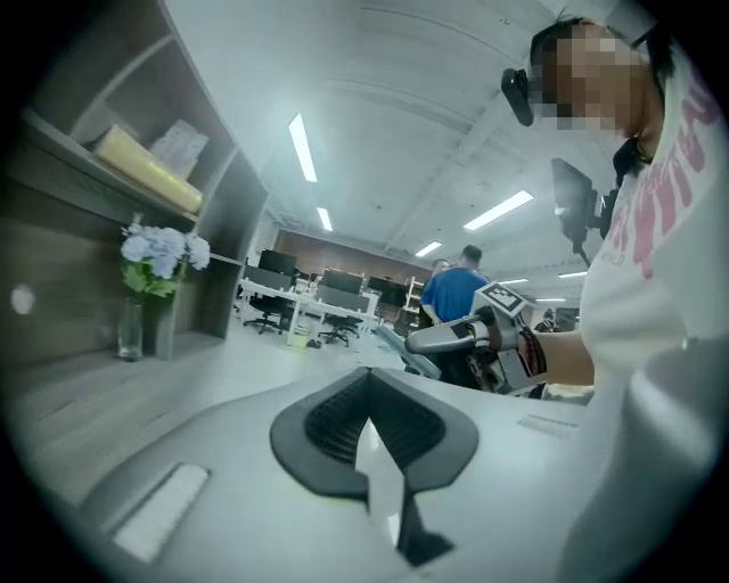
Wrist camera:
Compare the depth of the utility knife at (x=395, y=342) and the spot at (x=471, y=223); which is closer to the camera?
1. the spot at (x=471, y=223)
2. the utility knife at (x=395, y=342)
2
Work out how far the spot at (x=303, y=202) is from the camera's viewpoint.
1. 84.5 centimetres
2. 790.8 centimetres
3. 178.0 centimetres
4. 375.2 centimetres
4
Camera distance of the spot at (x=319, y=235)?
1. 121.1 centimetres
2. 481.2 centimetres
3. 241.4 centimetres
2
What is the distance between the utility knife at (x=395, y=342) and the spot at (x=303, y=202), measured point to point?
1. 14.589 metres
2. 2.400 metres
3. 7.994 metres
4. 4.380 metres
4
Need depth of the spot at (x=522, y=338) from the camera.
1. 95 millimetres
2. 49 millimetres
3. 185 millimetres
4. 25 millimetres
3
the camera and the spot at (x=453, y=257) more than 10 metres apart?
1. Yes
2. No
2
